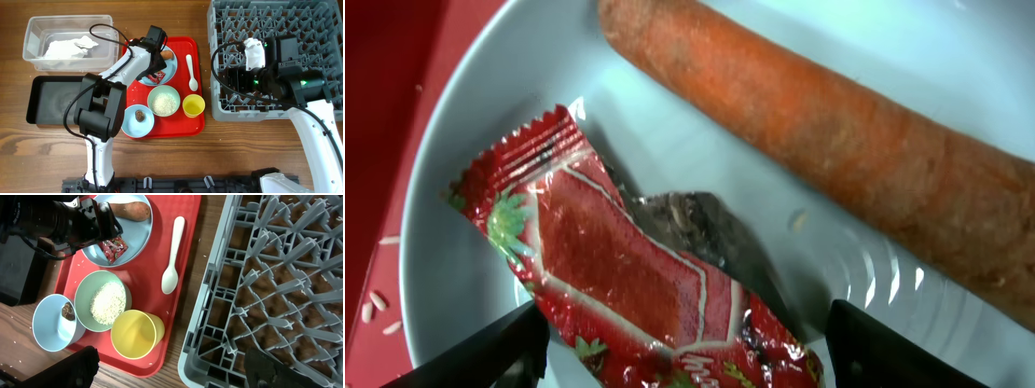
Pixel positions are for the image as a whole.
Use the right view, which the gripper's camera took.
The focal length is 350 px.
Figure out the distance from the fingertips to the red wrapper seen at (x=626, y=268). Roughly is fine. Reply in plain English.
Roughly 3 centimetres.

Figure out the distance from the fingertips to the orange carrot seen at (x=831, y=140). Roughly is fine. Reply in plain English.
Roughly 6 centimetres.

